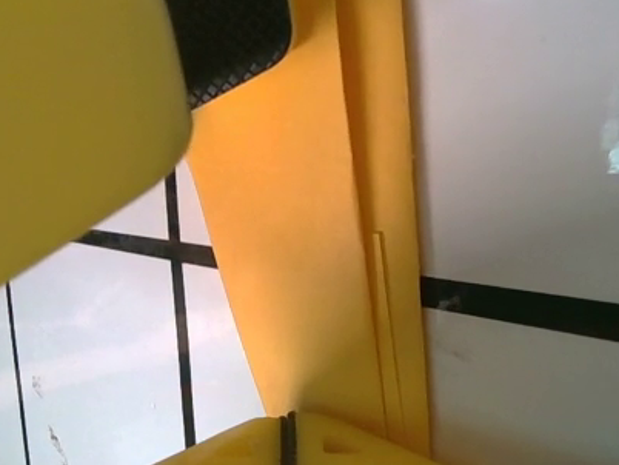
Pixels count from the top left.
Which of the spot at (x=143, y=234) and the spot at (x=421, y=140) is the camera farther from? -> spot at (x=143, y=234)
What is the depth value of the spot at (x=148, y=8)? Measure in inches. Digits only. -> 1.6
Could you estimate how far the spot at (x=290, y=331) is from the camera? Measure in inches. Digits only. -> 3.6
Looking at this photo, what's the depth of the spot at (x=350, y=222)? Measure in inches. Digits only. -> 3.2
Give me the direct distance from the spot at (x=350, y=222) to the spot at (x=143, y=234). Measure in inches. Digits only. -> 2.4
